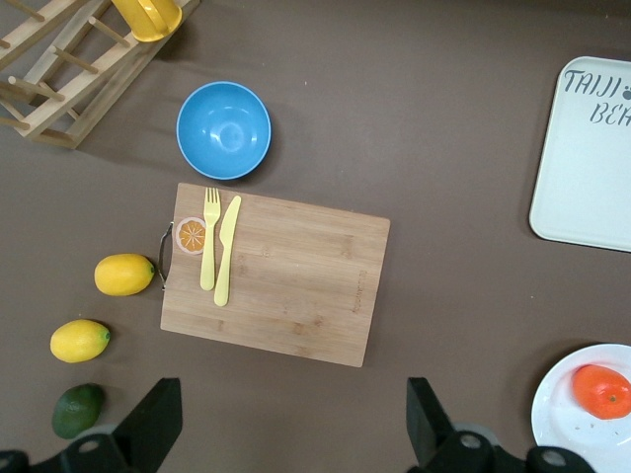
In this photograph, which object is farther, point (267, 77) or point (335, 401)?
point (335, 401)

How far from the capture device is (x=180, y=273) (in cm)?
60.1

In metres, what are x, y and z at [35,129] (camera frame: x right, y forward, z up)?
(-0.370, 0.506, 0.141)

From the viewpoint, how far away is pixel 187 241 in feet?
1.95

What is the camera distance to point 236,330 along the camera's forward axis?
0.61 meters

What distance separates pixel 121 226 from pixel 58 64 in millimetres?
259

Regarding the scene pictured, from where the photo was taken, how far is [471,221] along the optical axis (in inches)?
22.86

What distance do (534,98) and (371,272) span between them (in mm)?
352

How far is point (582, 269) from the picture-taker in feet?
1.90

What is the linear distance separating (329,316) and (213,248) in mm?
208

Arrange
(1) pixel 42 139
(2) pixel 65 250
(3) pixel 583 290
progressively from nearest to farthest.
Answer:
1. (1) pixel 42 139
2. (3) pixel 583 290
3. (2) pixel 65 250

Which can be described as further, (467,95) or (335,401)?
(335,401)

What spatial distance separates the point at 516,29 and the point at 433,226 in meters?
0.31

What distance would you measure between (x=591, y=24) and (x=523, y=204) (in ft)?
0.88

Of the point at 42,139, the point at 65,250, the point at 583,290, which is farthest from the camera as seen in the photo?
the point at 65,250

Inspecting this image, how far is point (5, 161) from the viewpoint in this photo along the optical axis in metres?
0.61

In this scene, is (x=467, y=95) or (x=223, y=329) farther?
(x=223, y=329)

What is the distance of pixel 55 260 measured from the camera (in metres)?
0.62

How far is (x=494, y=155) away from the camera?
57.0 cm

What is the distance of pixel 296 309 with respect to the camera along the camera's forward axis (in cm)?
59.8

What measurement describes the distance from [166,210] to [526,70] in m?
0.58

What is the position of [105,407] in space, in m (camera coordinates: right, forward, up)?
(-0.355, 0.640, -0.288)

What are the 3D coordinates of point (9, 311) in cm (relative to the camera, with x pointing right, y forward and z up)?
(-50.8, 63.4, -12.5)
